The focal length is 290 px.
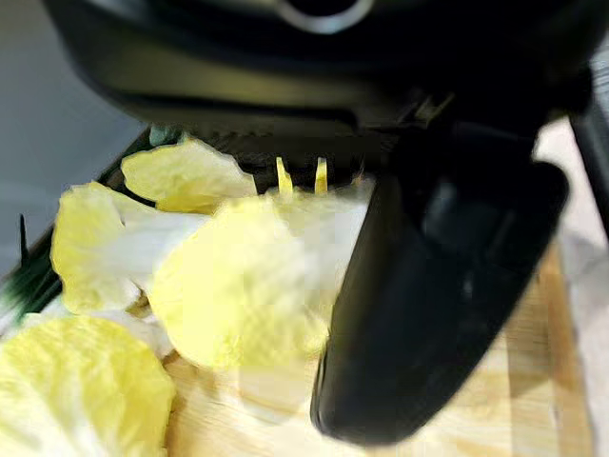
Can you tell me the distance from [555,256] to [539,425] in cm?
6.0

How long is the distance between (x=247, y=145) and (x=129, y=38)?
2.9 centimetres

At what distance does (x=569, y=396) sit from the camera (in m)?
0.09

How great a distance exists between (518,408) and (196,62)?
14.1 cm

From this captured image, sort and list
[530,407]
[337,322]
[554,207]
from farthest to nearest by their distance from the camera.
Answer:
[530,407] → [337,322] → [554,207]

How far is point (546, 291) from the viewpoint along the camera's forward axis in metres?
0.11

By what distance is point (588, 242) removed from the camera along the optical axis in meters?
0.10

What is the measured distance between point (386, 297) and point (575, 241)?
0.10 meters

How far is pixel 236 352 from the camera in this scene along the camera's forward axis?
108mm

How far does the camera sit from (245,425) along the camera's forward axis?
6.44 inches

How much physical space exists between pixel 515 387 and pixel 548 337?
0.075ft

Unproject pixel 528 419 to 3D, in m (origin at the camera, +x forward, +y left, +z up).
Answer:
(0.101, -0.073, -0.063)

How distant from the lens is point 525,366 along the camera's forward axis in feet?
0.35

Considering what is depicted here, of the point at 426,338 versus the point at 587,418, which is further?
the point at 587,418

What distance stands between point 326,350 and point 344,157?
0.05 meters

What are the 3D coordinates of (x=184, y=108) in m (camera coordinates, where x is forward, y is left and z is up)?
(0.055, 0.025, 0.025)

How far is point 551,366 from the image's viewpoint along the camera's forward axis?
0.10 m

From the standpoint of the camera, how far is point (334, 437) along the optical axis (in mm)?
86

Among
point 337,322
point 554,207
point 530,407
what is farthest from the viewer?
point 530,407

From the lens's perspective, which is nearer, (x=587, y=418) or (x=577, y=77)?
(x=577, y=77)

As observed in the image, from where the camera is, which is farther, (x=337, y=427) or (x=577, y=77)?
(x=337, y=427)

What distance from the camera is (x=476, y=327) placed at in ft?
0.17

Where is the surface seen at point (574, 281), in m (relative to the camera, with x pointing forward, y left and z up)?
(0.101, -0.089, -0.015)
